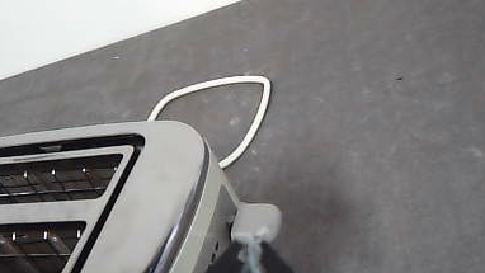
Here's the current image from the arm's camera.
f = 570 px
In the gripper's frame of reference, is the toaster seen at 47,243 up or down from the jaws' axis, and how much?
4.2 inches down

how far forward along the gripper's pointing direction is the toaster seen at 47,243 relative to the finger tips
7.1 inches

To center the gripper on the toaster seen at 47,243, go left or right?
left

